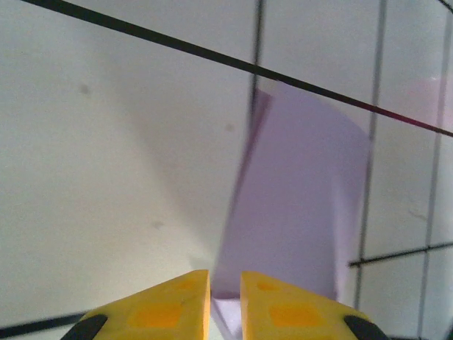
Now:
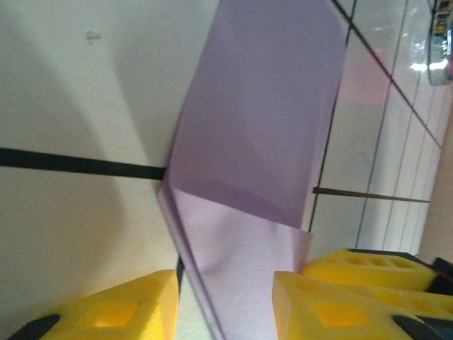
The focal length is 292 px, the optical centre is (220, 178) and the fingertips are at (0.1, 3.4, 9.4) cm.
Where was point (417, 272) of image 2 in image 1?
out of view
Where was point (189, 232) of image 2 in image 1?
[234, 332]
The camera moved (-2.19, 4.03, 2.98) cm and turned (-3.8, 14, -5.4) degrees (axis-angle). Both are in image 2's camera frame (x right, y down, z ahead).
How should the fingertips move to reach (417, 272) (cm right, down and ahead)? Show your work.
Same point in image 1: out of view, so can't triangulate
Estimated depth ≈ 13.9 cm
Right of the camera ≈ 9.5 cm
Down from the camera ≈ 4.6 cm
Offset = (right, down, depth) - fingertips = (9.5, 4.6, 13.9) - (0.1, 3.4, 9.4) = (9.4, 1.2, 4.5) cm
Is that point where the fingertips would close? no
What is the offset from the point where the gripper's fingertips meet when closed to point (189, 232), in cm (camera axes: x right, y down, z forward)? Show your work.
Same point in image 1: (234, 332)
Lens distortion: small
Without the rotation = (234, 332) rotated by (3.8, -14, 5.4) degrees = (149, 309)
Shift in y = 309 - 232 = 77 px
Pixels from centre = 309 - 178 = 131 px
Depth = (focal length × move down - pixels from centre × move ahead) / shift = (292 × 4.03 - 131 × 2.98) / 77 = (1176.76 - 390.38) / 77 = 786.38 / 77 = 10.2 cm
Right of the camera = (x - centre x) × depth / focal length = (189 - 220) × 10.2 / 292 = -1.1 cm
Down from the camera = (y - centre y) × depth / focal length = (232 - 178) × 10.2 / 292 = 1.9 cm
Offset = (right, down, depth) - fingertips = (-1.1, 1.9, 10.2) - (0.1, 3.4, 9.4) = (-1.2, -1.5, 0.8) cm
Is that point where the fingertips would close? maybe
